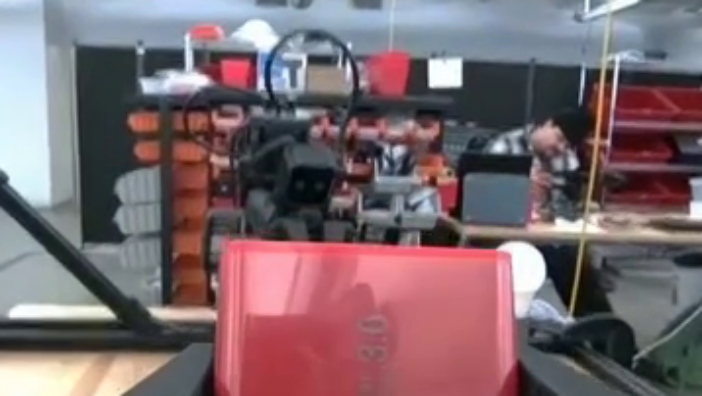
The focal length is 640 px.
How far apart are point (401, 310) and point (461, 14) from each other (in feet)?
16.135

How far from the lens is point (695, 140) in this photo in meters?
3.839

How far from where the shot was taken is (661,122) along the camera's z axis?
12.392 feet

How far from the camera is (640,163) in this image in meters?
3.570

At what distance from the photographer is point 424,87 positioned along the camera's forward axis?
161.45 inches

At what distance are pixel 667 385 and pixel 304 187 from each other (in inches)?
105.05

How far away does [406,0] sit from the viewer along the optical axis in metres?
4.726

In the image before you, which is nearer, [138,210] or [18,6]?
[138,210]

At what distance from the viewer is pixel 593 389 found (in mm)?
84

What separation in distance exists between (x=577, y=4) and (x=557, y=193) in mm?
2584

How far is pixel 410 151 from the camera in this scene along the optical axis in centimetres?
228.3

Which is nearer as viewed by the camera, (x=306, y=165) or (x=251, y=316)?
(x=251, y=316)

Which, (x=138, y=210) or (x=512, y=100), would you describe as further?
(x=512, y=100)

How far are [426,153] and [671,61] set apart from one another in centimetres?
329.0

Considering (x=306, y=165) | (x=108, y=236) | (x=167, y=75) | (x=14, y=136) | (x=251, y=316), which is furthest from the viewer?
(x=14, y=136)

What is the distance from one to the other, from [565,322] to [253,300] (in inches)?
30.46

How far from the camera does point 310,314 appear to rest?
0.267ft

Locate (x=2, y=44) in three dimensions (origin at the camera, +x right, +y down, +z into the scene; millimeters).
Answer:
(-2546, -1125, 4527)

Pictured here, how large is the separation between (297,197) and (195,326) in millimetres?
273

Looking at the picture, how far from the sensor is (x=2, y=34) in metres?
4.524

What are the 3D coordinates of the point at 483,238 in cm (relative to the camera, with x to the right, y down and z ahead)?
(43.8, 14.0, 218.0)

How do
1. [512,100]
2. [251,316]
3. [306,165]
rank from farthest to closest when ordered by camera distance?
[512,100] → [306,165] → [251,316]

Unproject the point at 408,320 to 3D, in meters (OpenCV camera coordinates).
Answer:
(0.008, 0.017, 0.086)
